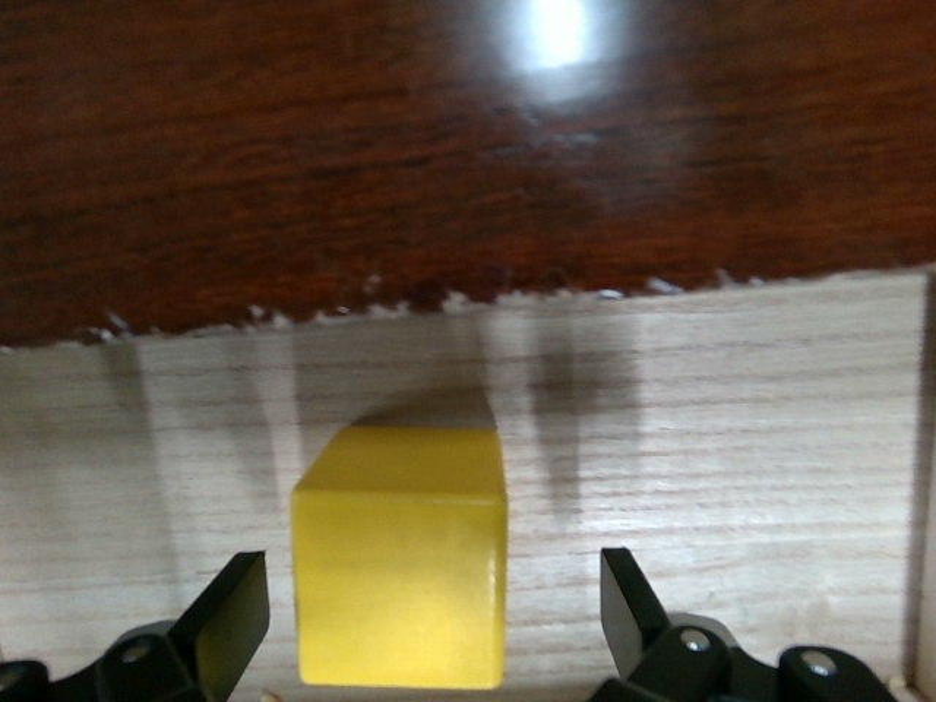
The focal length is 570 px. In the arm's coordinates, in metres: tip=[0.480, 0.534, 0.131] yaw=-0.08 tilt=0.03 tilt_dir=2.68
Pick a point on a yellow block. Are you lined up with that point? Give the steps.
Yellow block: pixel (398, 553)
Where the gripper would land: (434, 559)
Error right in the image ≈ -0.005 m
Error up in the image ≈ 0.019 m
Image right, in the arm's axes = (cos(yaw), sin(yaw)) = (cos(-0.08), sin(-0.08)) = (0.997, -0.080)
Image up, in the arm's axes = (-sin(yaw), cos(yaw)) = (0.080, 0.997)
Move = error right · image right + error up · image up = -0.005 · (0.997, -0.080) + 0.019 · (0.080, 0.997) = (-0.003, 0.019) m
New position = tip + move = (0.480, 0.534) + (-0.003, 0.019) = (0.477, 0.553) m
Distance to move = √((-0.003)² + 0.019²) = 0.019 m
Lined up (within 0.02 m)? 0.019 < 0.02, so yes
